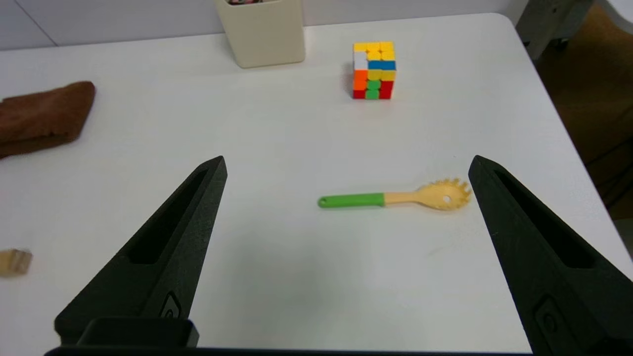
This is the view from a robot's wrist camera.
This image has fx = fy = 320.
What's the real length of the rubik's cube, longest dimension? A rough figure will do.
8 cm.

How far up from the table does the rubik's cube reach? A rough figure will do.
6 cm.

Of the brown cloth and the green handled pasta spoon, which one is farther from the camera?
The brown cloth.

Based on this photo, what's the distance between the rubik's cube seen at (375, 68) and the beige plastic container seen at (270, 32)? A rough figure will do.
17 cm.

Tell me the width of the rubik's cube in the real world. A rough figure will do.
5 cm.

